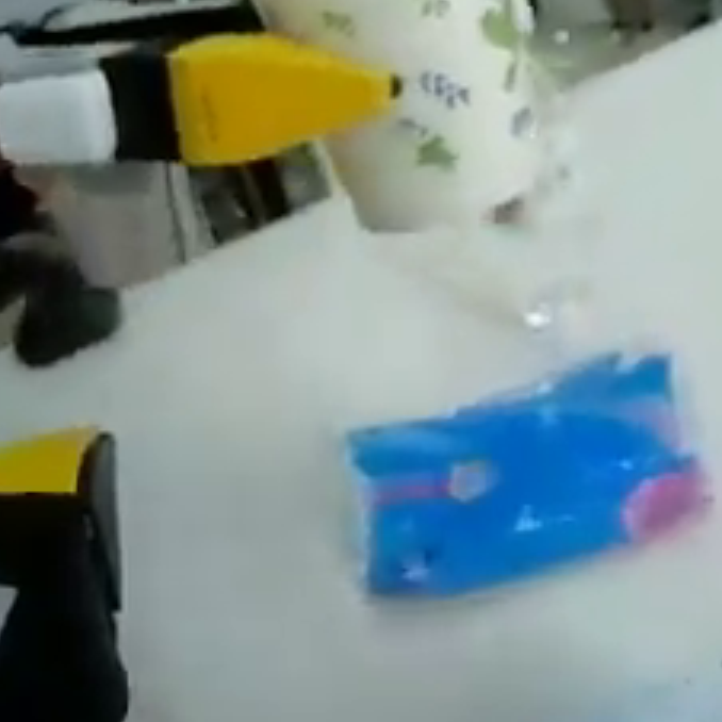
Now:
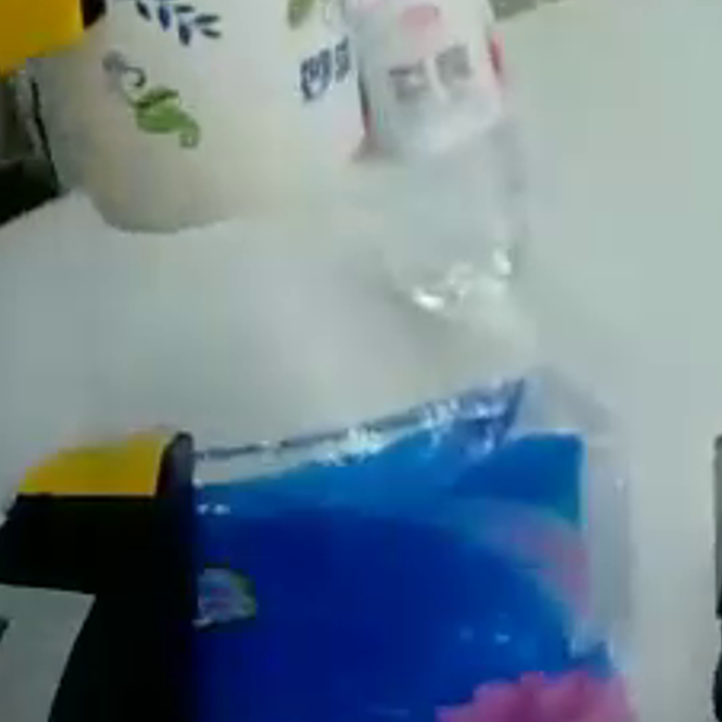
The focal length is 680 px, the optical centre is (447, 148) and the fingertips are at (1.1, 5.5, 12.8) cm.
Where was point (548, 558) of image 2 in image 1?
[657, 420]
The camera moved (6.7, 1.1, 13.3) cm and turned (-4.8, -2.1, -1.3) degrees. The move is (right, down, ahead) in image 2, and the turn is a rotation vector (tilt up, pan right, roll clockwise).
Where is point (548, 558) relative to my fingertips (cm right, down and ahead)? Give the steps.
Same point in image 1: (657, 420)
Lens distortion: noticeable, but triangulation still works here
Without the rotation = (657, 420) rotated by (4.8, 2.1, 1.3) degrees = (672, 363)
Parallax in y = 363 - 558 = -195 px
Pixels from centre = 363 - 148 = 215 px
Depth = (focal length × move down - pixels from centre × move ahead) / parallax = (680 × 1.1 - 215 × 13.3) / (-195) = (748 - 2859.5) / (-195) = -2111.5 / (-195) = 10.8 cm
Right of the camera ≈ 1.9 cm
Down from the camera ≈ 7.6 cm
From the fingertips = (right, down, depth) - fingertips = (1.9, 7.6, 10.8) - (1.1, 5.5, 12.8) = (0.8, 2.1, -2.0) cm
Between the fingers? no
